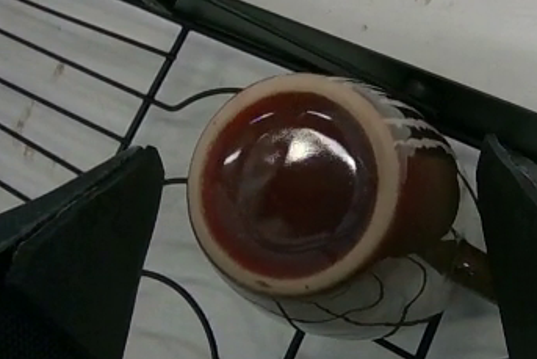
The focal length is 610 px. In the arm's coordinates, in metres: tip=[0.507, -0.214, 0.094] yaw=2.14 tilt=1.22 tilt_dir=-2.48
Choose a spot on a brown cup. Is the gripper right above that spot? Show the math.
Brown cup: at (324, 190)
Spot straight below the gripper: (312, 193)
Offset right in the picture: about 0.013 m
Offset up in the picture: about -0.007 m
Picture right, in the arm's axes = (cos(yaw), sin(yaw)) = (cos(2.14), sin(2.14)) = (-0.539, 0.842)
Picture up, in the arm's axes = (-sin(yaw), cos(yaw)) = (-0.842, -0.539)
Move = offset right * picture right + offset up * picture up = 0.013 * (-0.539, 0.842) + (-0.007) * (-0.842, -0.539) = (-0.001, 0.015) m
Target = tip + move = (0.507, -0.214) + (-0.001, 0.015) = (0.506, -0.199) m
Distance to move = sqrt((-0.001)^2 + 0.015^2) = 0.015 m
Lined up (within 0.02 m)? 0.015 < 0.02, so yes
